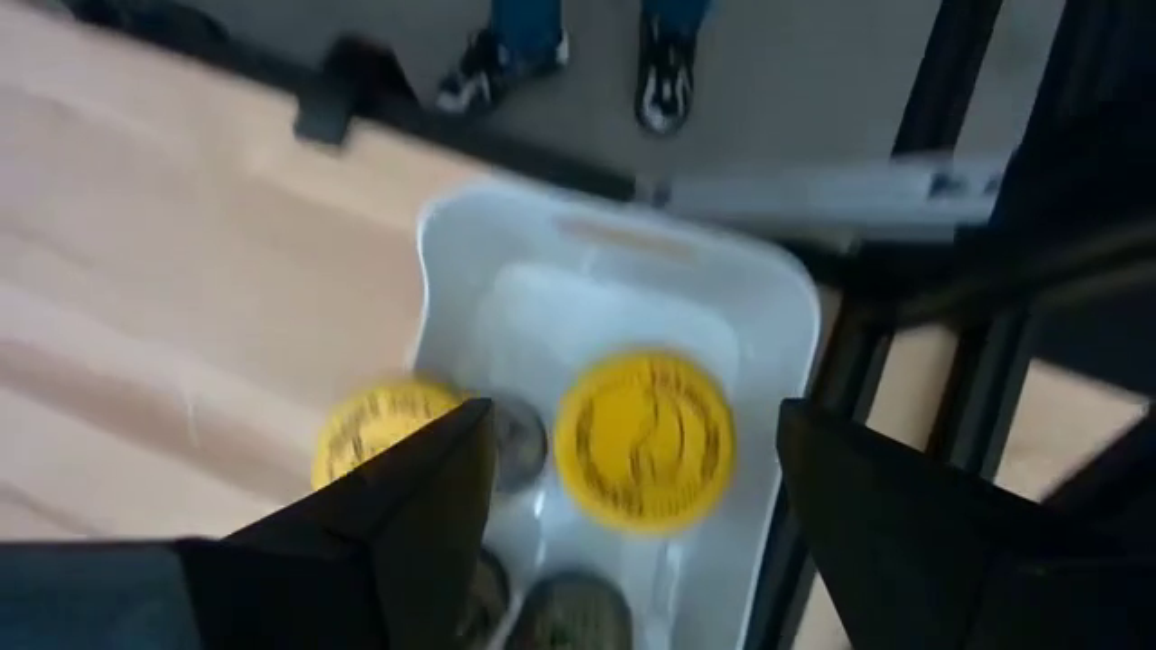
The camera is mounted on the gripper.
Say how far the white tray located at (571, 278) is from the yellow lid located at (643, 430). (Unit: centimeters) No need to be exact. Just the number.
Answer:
13
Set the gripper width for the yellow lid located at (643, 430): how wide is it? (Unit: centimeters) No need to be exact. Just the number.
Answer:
5
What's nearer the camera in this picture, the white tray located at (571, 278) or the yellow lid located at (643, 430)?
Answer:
yellow lid
